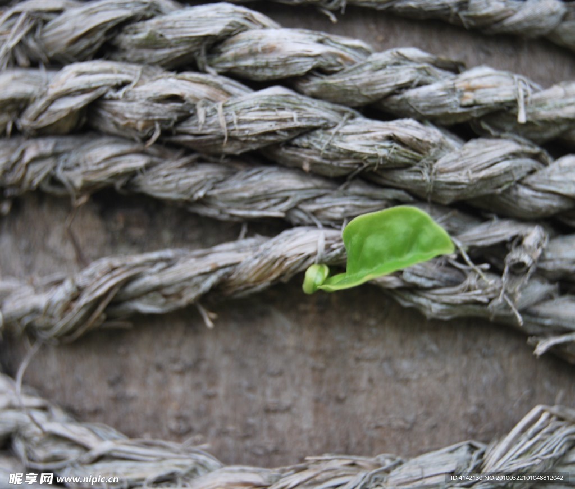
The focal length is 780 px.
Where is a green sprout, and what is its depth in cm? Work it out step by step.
Location: (382, 247)
Endpoints: (304, 282), (437, 224)
Size in the image = sqrt((437 - 304)^2 + (282 - 224)^2) = 145 px
Physical size ≈ 3.0 cm
Depth = focal length * physical size / size in the image = 780 * 3.0 / 145 = 16.1 cm
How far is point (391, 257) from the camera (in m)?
0.162
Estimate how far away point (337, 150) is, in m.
0.212
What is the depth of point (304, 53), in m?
0.212
